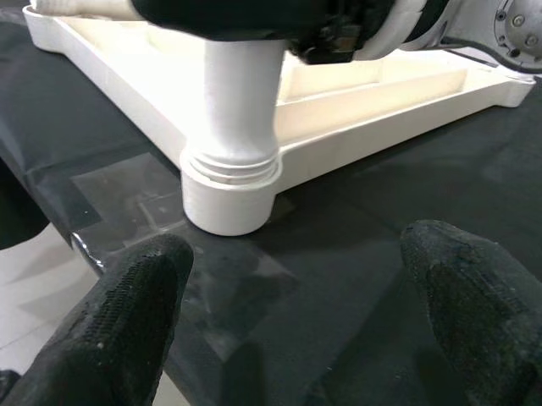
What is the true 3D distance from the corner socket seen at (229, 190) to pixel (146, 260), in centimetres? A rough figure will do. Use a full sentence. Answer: In the real scene, the corner socket seen at (229, 190) and pixel (146, 260) are separated by 10 centimetres, point to point.
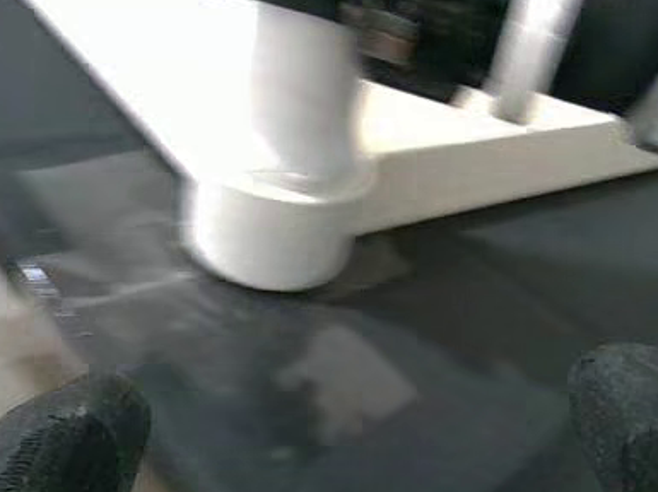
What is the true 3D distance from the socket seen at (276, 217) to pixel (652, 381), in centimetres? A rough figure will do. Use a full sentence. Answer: In the real scene, the socket seen at (276, 217) and pixel (652, 381) are separated by 14 centimetres, point to point.
